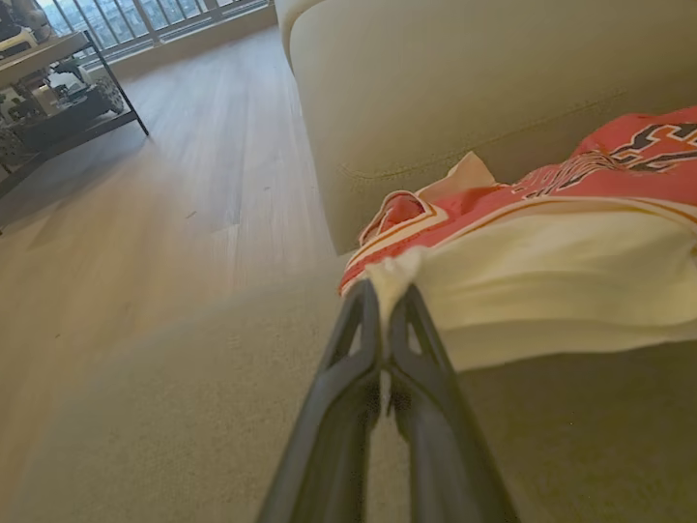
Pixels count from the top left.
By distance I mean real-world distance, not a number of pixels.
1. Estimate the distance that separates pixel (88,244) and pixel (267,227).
approx. 60.5 cm
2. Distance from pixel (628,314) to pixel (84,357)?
approx. 109.1 cm
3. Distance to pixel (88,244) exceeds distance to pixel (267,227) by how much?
approx. 25.5 cm
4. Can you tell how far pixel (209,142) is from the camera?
approx. 168.6 cm
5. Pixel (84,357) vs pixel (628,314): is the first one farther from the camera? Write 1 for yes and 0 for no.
1
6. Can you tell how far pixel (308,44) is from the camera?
approx. 98.1 cm
